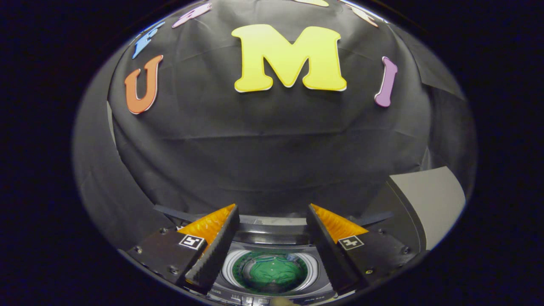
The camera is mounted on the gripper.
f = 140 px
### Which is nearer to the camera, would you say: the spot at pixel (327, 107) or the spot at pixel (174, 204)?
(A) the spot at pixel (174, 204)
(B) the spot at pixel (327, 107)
B

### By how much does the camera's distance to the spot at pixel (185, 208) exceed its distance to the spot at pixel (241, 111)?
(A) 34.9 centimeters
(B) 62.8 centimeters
A

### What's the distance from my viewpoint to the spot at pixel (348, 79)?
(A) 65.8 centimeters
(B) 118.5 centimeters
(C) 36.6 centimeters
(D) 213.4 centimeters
C

